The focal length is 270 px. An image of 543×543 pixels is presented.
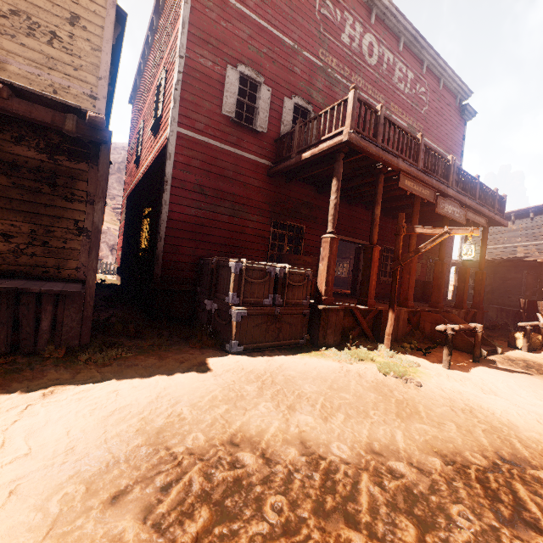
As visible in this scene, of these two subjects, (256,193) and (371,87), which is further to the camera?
(371,87)

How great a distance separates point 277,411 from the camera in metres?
3.23

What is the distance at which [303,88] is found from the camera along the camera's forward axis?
9.12 meters

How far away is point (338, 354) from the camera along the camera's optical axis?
549 cm

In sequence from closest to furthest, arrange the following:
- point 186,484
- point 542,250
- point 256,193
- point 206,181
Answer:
point 186,484 < point 206,181 < point 256,193 < point 542,250

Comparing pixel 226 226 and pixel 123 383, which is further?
pixel 226 226

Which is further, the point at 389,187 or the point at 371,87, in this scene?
the point at 371,87

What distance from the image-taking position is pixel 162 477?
2066mm

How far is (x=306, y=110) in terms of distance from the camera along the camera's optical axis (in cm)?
929

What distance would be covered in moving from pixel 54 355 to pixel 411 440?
195 inches

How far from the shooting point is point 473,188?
32.2 feet

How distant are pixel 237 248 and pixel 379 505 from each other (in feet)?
22.4

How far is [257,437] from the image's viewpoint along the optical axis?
2.71 metres

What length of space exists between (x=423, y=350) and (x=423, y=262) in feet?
29.7

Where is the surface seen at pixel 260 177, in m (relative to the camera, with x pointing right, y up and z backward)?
(-0.33, 2.91, -8.44)

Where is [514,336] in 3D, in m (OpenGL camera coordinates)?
(7.98, -2.13, -8.91)

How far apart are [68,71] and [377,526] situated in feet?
28.1

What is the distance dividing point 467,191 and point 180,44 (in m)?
10.1

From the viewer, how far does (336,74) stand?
9.91m

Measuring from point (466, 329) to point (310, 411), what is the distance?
16.3 ft

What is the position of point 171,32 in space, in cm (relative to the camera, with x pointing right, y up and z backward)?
(-292, 700, -796)

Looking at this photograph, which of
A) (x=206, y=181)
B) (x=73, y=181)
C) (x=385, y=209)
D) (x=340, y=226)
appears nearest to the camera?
(x=73, y=181)

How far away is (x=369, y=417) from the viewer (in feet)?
11.0
